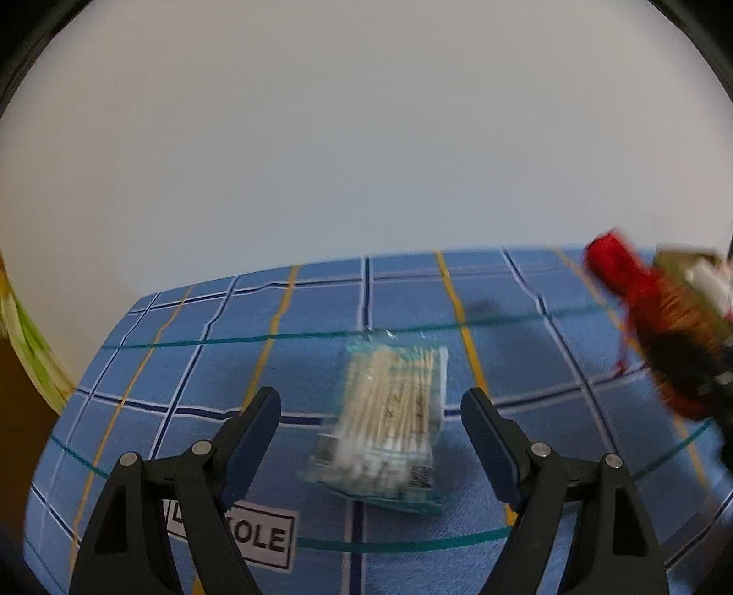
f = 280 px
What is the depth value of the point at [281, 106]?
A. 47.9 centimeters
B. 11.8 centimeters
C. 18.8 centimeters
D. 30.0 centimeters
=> C
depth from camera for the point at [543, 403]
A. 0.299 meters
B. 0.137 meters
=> B
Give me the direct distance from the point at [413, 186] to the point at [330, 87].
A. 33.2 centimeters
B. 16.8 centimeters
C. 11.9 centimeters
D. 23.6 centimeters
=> C
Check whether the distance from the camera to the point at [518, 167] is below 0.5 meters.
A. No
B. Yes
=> B
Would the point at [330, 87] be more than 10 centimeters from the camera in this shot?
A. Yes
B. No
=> A
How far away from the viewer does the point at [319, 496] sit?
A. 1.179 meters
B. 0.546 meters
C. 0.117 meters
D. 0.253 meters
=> C
